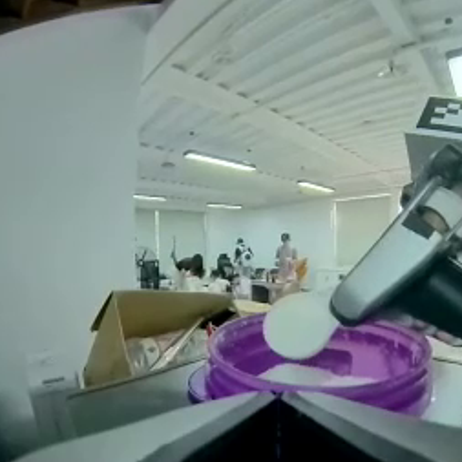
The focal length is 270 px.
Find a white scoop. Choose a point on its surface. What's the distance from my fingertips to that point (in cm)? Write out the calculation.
Where the fingertips would meet: pixel (291, 383), depth ≈ 11.0 cm
White scoop: pixel (302, 322), depth ≈ 17.5 cm
Forward = object depth − fingertip depth = 17.5 − 11.0 = 6.5 cm
Right of the fingertips ≈ 1.1 cm
Down from the fingertips ≈ -1.1 cm
Straight-line distance = √(forward² + right² + down²) = √(6.5² + 1.1² + (-1.1)²) = 6.7 cm
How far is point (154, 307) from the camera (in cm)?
93.1
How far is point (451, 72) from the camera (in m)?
1.401
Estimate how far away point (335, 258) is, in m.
4.765
